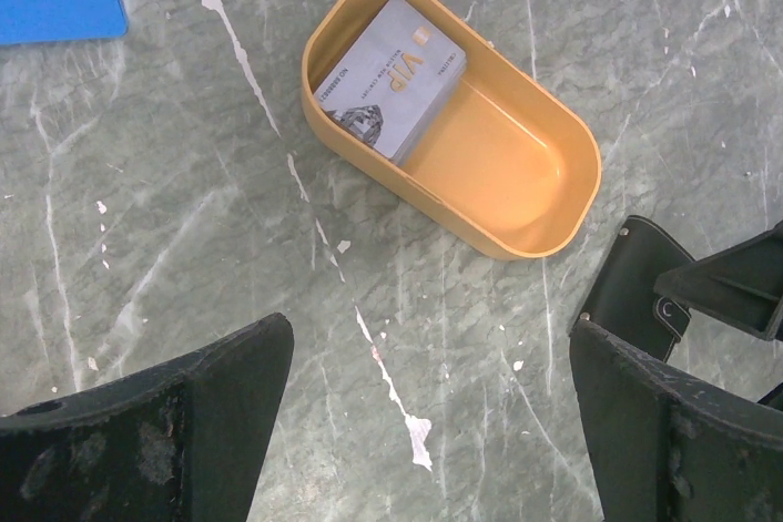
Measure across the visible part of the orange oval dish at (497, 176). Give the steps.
Real span ≈ 10.9 cm
Edges: (400, 196), (500, 55)
Span in the image = √((500 - 400)² + (196 - 55)²) = 173 px
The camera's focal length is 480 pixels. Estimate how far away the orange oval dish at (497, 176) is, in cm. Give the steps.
Distance from the camera = focal length × real span / span in the image = 480 × 10.9 / 173 = 30.2 cm
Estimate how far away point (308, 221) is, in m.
0.29
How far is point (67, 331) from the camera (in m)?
0.24
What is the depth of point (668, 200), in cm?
38.3
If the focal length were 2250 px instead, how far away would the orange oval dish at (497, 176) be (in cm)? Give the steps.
Distance from the camera = focal length × real span / span in the image = 2250 × 10.9 / 173 = 141.8 cm
